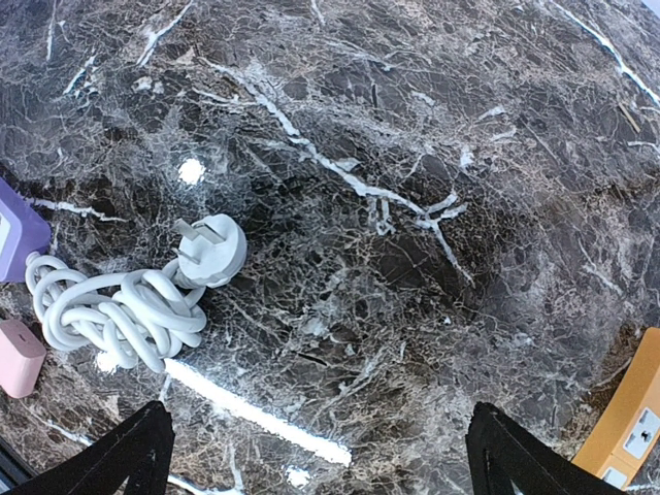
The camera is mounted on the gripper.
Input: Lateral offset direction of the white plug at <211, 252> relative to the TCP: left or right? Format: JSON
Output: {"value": "left"}
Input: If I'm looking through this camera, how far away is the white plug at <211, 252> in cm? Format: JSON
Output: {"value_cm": 15.9}
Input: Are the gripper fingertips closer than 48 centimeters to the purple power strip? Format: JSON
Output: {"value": true}
